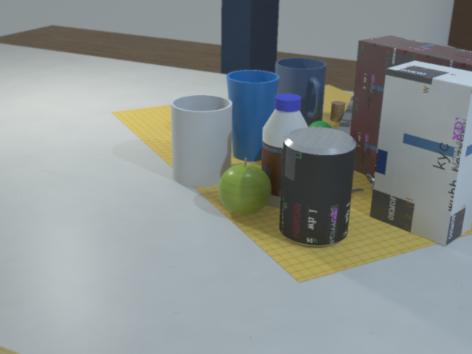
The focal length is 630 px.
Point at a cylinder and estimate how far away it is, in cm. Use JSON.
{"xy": [337, 110], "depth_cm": 104.4}
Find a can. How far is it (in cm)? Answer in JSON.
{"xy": [316, 186], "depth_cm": 62.9}
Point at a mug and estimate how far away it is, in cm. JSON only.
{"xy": [200, 139], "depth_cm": 77.4}
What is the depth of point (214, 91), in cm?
121.7
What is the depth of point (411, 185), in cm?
67.7
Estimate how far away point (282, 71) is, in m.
1.00
